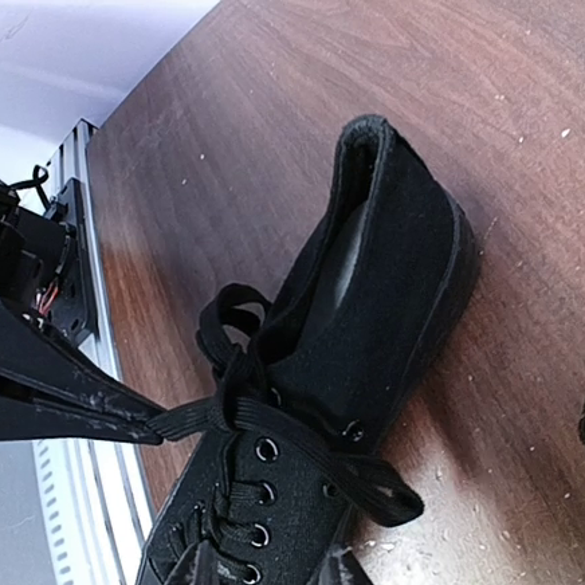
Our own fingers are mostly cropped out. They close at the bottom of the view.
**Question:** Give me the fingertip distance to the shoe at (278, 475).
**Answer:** 5.7 centimeters

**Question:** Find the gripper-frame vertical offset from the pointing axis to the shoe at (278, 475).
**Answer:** down 2.2 centimeters

